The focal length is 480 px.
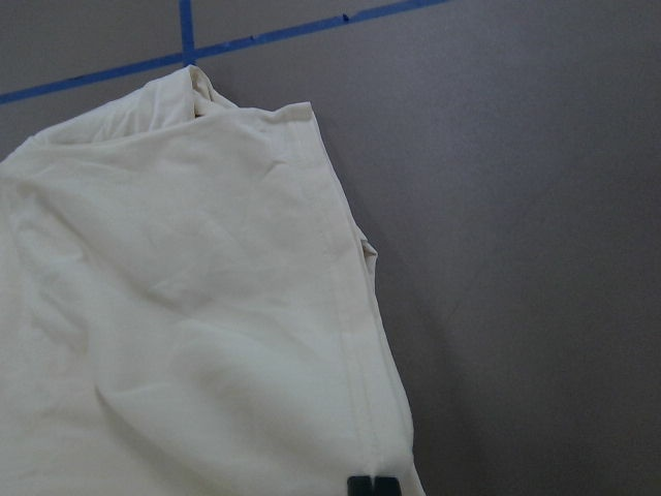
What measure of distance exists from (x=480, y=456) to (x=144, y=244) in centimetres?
23.4

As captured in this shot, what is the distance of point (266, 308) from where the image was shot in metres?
0.282

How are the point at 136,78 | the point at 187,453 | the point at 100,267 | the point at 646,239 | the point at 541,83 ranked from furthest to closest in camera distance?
1. the point at 136,78
2. the point at 541,83
3. the point at 100,267
4. the point at 646,239
5. the point at 187,453

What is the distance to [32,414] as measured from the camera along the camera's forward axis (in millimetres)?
279

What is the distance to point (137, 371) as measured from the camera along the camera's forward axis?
0.282 meters

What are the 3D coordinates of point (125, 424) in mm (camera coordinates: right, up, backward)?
(-118, -101, -272)

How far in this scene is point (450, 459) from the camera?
0.839 ft

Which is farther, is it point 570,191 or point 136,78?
point 136,78

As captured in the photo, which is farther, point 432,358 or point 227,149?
point 227,149

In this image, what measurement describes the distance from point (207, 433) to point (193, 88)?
237 mm

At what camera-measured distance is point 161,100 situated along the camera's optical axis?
34.2cm

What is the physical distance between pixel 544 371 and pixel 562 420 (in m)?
0.026

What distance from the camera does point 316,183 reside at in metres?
0.309

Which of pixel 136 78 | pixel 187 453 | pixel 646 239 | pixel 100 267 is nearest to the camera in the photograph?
pixel 187 453

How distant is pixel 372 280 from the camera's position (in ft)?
0.956

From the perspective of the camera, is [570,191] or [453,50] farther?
[453,50]

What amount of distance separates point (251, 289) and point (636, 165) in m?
0.252

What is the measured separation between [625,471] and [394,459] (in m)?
0.135

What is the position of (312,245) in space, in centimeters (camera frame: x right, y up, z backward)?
(-1.2, 0.1, -29.2)

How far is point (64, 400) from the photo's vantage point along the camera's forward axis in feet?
0.926

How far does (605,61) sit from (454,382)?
243mm

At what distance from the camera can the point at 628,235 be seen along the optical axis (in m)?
0.285

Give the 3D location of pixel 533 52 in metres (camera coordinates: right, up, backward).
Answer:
(0.143, 0.137, -0.337)
